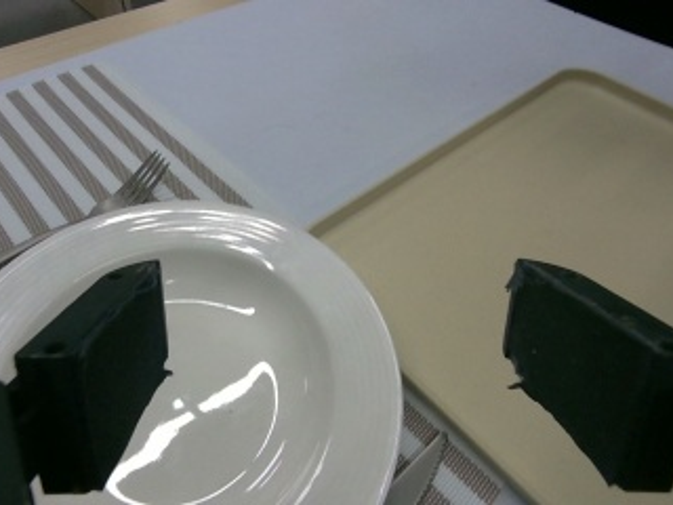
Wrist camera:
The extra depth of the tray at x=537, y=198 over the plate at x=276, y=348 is 11.0 centimeters.
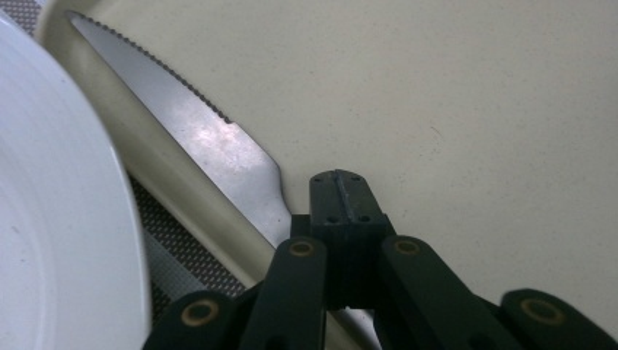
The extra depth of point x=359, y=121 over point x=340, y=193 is 3.2 centimeters.
